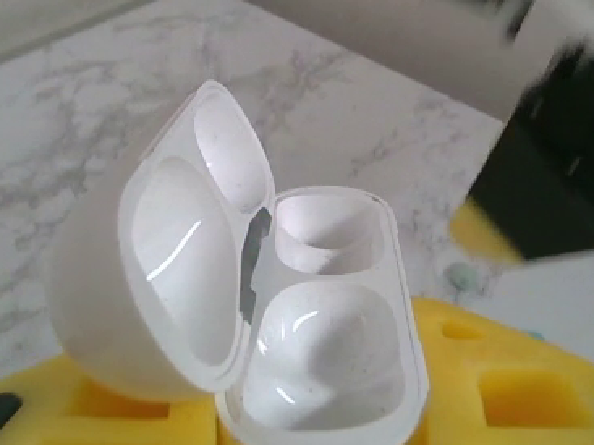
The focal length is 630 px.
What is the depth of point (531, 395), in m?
0.07
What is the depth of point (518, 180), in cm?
23.7
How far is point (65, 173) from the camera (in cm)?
51.2
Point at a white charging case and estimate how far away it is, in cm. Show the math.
Location: (196, 283)
Edges: (94, 186), (418, 418)
Span in pixels = √((418 - 94)² + (418 - 186)²) = 398 px
Physical span ≈ 3.7 cm
Distance from the camera = focal length · physical span / span in pixels = 630 · 3.7 / 398 = 5.9 cm
